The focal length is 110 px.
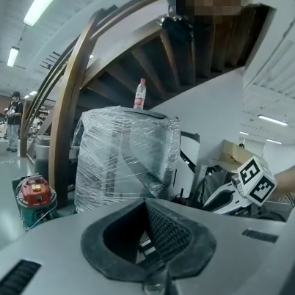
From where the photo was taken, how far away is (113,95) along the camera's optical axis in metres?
1.300

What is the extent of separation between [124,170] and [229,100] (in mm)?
1947

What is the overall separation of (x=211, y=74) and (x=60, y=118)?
7.178ft

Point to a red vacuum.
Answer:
(34,193)

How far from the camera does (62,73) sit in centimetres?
97.3

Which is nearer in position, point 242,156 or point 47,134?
point 242,156

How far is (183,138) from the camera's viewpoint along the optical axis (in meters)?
1.306

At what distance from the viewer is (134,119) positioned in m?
0.568

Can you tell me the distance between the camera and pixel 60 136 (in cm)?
83.7

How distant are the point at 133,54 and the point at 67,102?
0.730 metres

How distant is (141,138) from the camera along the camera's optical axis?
0.570 meters

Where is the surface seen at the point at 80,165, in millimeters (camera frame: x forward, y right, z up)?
(669, -444, -122)

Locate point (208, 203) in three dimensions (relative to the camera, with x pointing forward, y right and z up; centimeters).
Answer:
(28.7, 18.1, -16.6)

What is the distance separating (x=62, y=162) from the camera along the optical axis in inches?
34.83

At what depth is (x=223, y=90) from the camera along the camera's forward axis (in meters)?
1.508

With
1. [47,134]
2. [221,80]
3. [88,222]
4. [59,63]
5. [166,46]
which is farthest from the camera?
[221,80]

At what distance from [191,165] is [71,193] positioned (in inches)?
60.77

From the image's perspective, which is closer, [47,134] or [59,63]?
[59,63]
